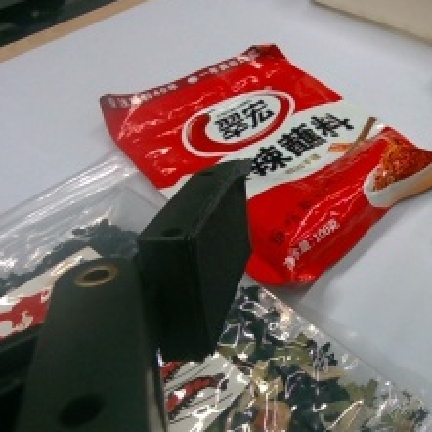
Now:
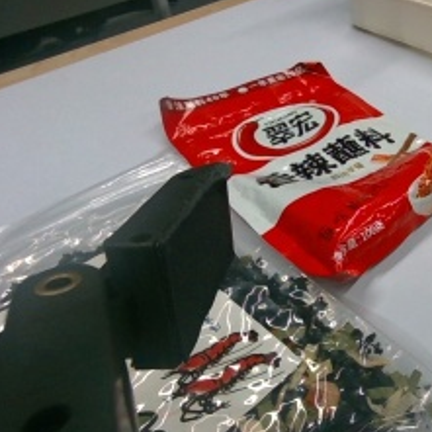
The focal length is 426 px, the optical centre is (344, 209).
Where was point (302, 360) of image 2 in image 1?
[250, 380]
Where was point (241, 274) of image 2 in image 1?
hidden
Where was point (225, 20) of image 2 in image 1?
[175, 1]
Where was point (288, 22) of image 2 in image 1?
[242, 0]
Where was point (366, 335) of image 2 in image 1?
[320, 345]
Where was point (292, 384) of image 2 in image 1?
[240, 407]
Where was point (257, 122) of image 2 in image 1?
[208, 114]
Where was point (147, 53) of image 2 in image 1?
[90, 44]
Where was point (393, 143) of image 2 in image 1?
[352, 130]
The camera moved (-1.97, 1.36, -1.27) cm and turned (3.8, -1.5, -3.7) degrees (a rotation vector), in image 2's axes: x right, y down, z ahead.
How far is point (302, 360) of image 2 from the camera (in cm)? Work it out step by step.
In image 1: (250, 380)
Lens distortion: small
Corrected for the turn = (250, 380) rotated by (-3.8, 1.5, 3.7) degrees = (247, 406)
Disparity in x = 247 - 302 = -55 px
Pixels from centre = 247 - 344 = -97 px
Depth = (focal length * move right - pixels from centre * move ahead) / disparity = (426 * (-1.97) - (-97) * (-1.27)) / (-55) = (-839.22 - 123.19) / (-55) = -962.41 / (-55) = 17.5 cm
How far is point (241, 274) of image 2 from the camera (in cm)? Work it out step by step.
In image 1: hidden, so can't triangulate
Estimated depth ≈ 21.3 cm
